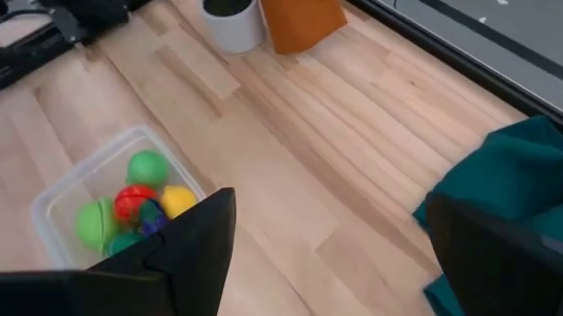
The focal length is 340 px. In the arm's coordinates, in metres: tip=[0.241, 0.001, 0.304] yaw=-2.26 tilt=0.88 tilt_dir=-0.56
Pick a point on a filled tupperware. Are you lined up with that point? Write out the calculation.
Filled tupperware: at (51, 202)
Going straight down, the gripper lands at: (349, 301)
Error right in the image ≈ -0.356 m
Error up in the image ≈ 0.108 m
Image right, in the arm's axes = (cos(yaw), sin(yaw)) = (cos(-2.26), sin(-2.26)) = (-0.636, -0.772)
Image up, in the arm's axes = (-sin(yaw), cos(yaw)) = (0.772, -0.636)
Move = error right × image right + error up × image up = -0.356 × (-0.636, -0.772) + 0.108 × (0.772, -0.636) = (0.310, 0.206) m
Target = tip + move = (0.241, 0.001) + (0.310, 0.206) = (0.551, 0.207) m
Distance to move = √(0.310² + 0.206²) = 0.372 m
Lined up (within 0.02 m)? 0.372 ≥ 0.02, so no
